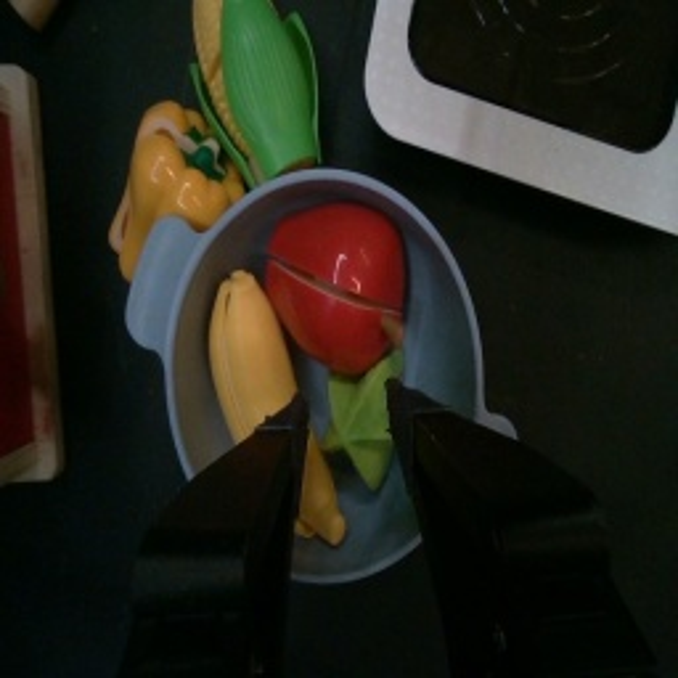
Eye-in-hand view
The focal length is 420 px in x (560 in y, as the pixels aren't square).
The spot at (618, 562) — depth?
~22.5 cm
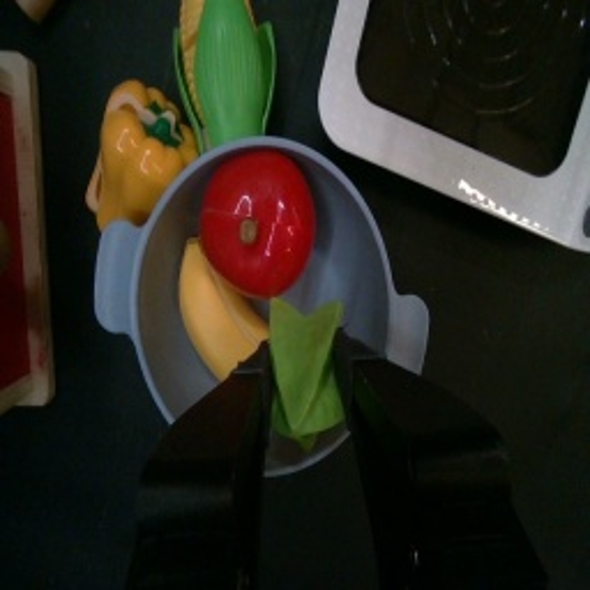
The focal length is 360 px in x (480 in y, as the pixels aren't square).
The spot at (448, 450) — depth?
~7.2 cm
